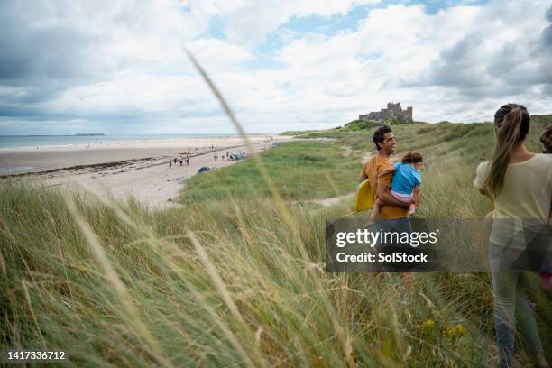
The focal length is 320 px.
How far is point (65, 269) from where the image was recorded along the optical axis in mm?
2066

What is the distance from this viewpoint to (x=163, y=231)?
14.4 feet

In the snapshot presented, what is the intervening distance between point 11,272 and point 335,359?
7.74ft

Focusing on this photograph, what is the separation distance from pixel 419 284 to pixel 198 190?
1193 cm

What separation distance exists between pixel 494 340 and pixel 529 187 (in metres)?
1.29

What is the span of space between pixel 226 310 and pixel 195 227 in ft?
9.97

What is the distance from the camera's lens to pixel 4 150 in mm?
49531

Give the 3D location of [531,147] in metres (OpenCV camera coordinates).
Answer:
(6.67, -0.95, 8.26)

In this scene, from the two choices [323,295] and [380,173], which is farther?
[380,173]

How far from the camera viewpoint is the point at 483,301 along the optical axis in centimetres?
282

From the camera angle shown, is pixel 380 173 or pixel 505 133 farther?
pixel 380 173

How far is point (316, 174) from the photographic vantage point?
1723cm

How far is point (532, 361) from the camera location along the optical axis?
2.19 meters

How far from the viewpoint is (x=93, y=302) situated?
6.53 ft

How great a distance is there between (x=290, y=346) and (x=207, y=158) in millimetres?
34957

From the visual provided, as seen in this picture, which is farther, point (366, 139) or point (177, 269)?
point (366, 139)

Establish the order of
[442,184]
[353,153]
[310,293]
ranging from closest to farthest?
[310,293], [442,184], [353,153]

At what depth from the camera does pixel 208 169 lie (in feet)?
72.8

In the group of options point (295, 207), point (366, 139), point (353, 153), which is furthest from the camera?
point (366, 139)

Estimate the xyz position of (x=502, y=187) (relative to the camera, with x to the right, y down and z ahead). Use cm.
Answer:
(152, 2, 213)

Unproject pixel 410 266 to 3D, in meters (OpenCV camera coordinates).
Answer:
(1.33, 0.82, 3.13)

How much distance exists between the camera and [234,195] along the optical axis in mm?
11156

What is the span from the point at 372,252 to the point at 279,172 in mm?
14857
